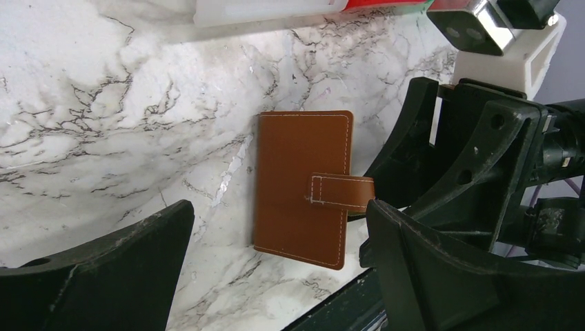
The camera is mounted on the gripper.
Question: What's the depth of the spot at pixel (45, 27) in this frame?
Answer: 0.152 meters

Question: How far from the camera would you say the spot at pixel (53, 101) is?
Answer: 0.156 meters

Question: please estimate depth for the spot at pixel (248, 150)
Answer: 0.226 meters

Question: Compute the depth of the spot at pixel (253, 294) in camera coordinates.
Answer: 0.241 meters

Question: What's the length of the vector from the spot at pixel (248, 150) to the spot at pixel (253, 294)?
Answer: 0.116 meters

